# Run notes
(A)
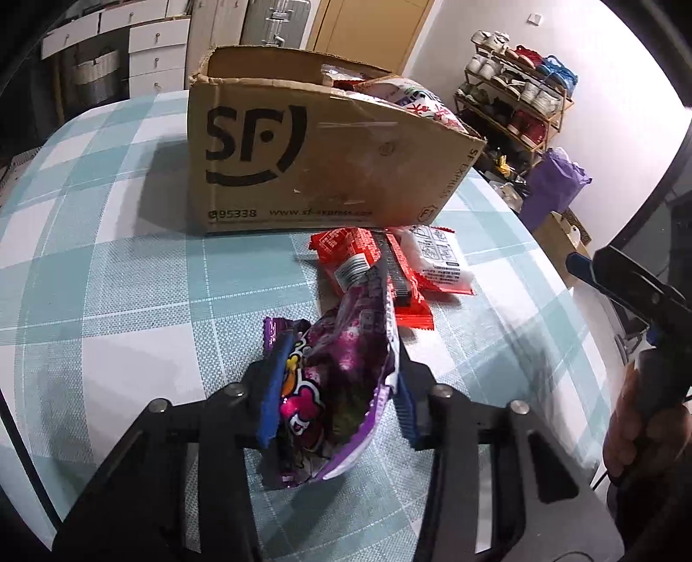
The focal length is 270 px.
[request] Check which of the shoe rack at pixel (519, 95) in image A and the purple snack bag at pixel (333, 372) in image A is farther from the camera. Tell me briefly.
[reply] Probably the shoe rack.
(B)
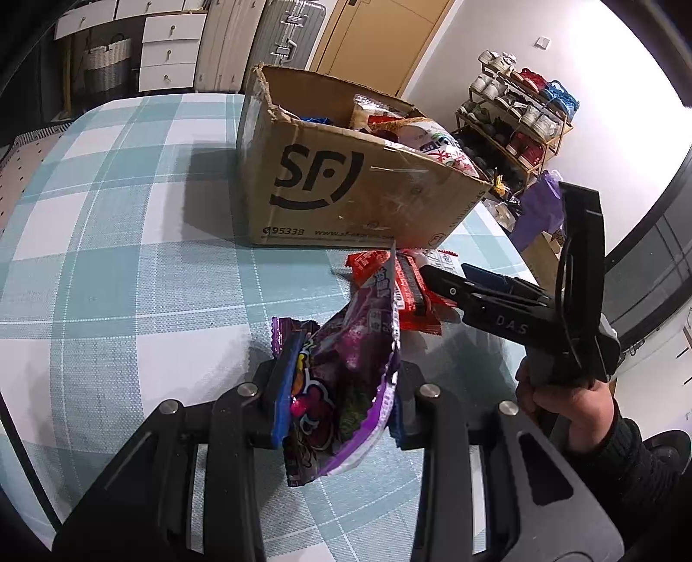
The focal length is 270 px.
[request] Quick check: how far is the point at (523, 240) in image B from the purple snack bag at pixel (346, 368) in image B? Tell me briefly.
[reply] My estimate is 1841 mm.
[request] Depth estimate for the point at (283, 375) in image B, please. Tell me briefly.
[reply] Approximately 84 mm.
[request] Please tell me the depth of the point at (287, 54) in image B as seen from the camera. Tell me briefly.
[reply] Somewhere near 1497 mm.
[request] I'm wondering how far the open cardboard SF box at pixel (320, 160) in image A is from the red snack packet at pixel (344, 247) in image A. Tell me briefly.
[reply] Roughly 64 mm in a straight line.
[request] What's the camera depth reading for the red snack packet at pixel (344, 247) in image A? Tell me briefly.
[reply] Depth: 192 mm.
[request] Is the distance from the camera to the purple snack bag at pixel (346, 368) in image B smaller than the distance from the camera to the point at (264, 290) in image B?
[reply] Yes.
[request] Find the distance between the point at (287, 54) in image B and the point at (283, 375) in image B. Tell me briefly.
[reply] 2237 mm
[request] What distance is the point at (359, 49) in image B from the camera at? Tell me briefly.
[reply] Approximately 2061 mm.
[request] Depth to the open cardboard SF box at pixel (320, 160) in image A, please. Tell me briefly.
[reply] 170 mm from the camera.
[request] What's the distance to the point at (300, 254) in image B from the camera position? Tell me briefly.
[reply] Roughly 252 mm.
